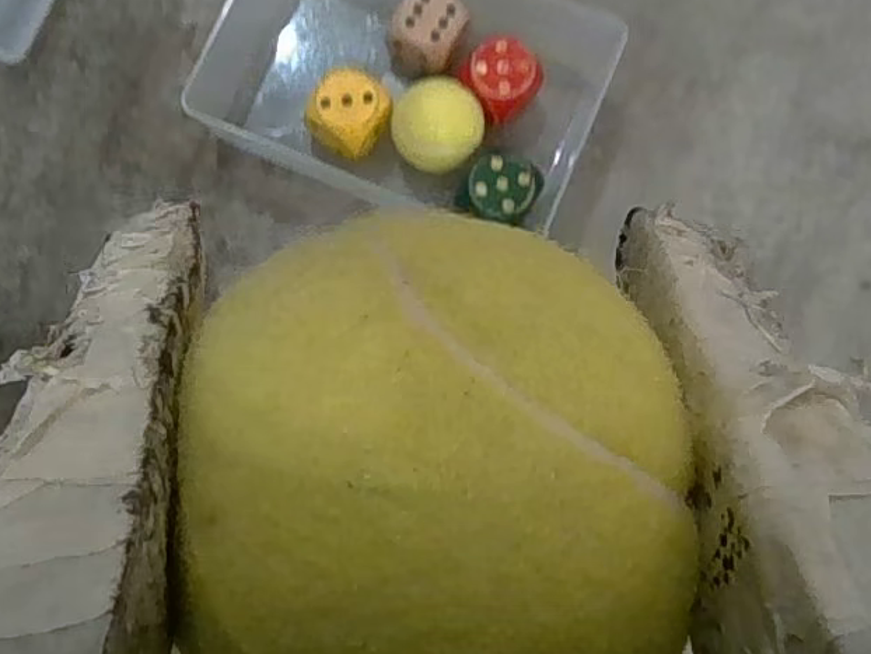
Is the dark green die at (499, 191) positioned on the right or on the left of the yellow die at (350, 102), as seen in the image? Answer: Right
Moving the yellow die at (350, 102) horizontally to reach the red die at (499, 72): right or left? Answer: Right
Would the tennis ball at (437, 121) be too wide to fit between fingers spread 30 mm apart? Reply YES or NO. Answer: YES
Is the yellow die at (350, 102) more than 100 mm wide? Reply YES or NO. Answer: NO
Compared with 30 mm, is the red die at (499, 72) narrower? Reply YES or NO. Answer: NO
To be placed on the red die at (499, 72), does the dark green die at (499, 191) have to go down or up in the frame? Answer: Up
